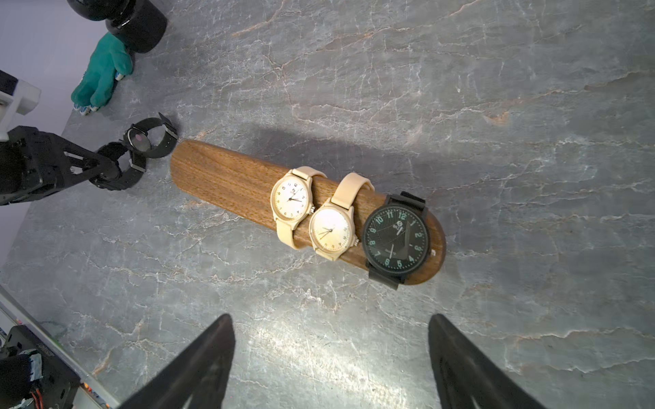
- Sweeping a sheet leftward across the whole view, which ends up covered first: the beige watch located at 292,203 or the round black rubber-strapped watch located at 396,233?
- The round black rubber-strapped watch.
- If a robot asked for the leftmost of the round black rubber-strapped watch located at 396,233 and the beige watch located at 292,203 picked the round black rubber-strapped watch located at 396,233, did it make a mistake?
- Yes.
